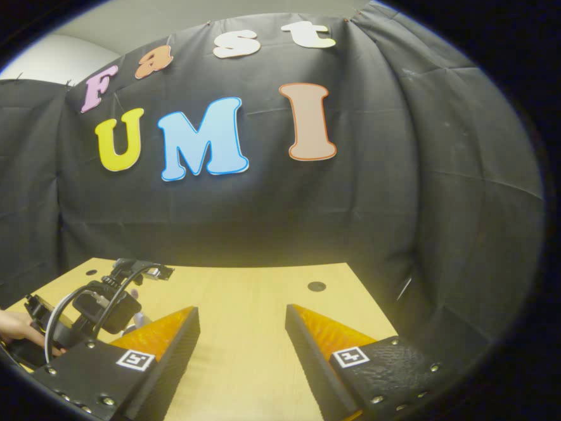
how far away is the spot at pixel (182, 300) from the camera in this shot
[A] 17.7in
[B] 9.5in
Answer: [A] 17.7in
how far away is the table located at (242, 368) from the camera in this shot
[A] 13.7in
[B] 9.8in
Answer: [B] 9.8in
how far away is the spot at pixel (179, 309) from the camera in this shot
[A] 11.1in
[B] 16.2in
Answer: [B] 16.2in
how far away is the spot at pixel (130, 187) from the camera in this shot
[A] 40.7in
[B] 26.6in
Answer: [B] 26.6in
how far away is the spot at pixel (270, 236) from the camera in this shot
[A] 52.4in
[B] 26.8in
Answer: [B] 26.8in
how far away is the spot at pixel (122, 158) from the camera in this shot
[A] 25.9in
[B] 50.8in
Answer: [A] 25.9in
